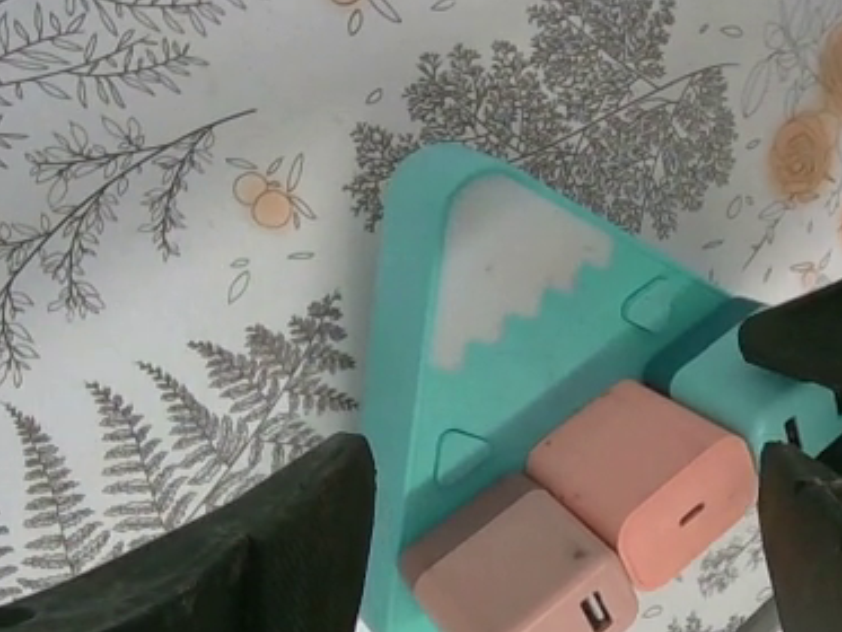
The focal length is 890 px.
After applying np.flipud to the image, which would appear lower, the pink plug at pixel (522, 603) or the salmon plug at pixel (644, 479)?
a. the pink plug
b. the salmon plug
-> b.
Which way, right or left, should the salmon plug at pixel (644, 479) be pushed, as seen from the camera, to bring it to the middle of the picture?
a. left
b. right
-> a.
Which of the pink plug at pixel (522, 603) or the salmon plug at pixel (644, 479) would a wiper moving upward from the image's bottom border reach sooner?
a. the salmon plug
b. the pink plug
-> b.
